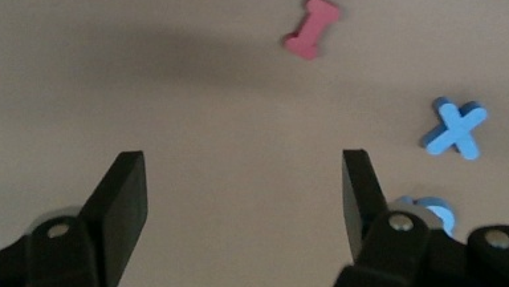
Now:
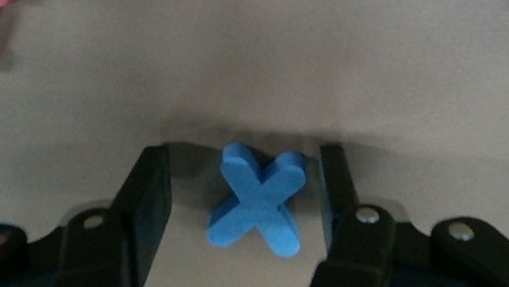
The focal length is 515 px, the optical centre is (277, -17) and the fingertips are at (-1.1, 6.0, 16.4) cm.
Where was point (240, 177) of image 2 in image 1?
[450, 113]
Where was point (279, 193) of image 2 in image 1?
[470, 123]
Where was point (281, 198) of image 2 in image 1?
[471, 126]
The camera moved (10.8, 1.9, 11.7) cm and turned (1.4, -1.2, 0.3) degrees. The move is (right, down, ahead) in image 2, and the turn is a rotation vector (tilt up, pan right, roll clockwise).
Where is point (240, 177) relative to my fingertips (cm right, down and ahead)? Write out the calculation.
Same point in image 1: (450, 113)
Lens distortion: small
Corrected for the turn = (450, 113) rotated by (-1.4, 1.2, -0.3) degrees = (464, 127)
Disparity in x = 464 - 240 = 224 px
Pixels from centre = 464 - 277 = 187 px
Depth = (focal length × move right - pixels from centre × move ahead) / disparity = (515 × 10.8 - 187 × 11.7) / 224 = (5562 - 2187.9) / 224 = 3374.1 / 224 = 15.1 cm
Right of the camera = (x - centre x) × depth / focal length = (240 - 277) × 15.1 / 515 = -1.1 cm
Down from the camera = (y - centre y) × depth / focal length = (177 - (-17)) × 15.1 / 515 = 5.7 cm
Offset = (right, down, depth) - fingertips = (-1.1, 5.7, 15.1) - (-1.1, 6.0, 16.4) = (0.0, -0.3, -1.3) cm
Between the fingers? yes
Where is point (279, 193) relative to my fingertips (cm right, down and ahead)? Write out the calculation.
Same point in image 1: (470, 123)
Lens distortion: small
Corrected for the turn = (470, 123) rotated by (-1.4, 1.2, -0.3) degrees = (485, 137)
Disparity in x = 485 - 279 = 206 px
Pixels from centre = 485 - 277 = 208 px
Depth = (focal length × move right - pixels from centre × move ahead) / disparity = (515 × 10.8 - 208 × 11.7) / 206 = (5562 - 2433.6) / 206 = 3128.4 / 206 = 15.2 cm
Right of the camera = (x - centre x) × depth / focal length = (279 - 277) × 15.2 / 515 = 0.1 cm
Down from the camera = (y - centre y) × depth / focal length = (193 - (-17)) × 15.2 / 515 = 6.2 cm
Offset = (right, down, depth) - fingertips = (0.1, 6.2, 15.2) - (-1.1, 6.0, 16.4) = (1.2, 0.2, -1.2) cm
Between the fingers? yes
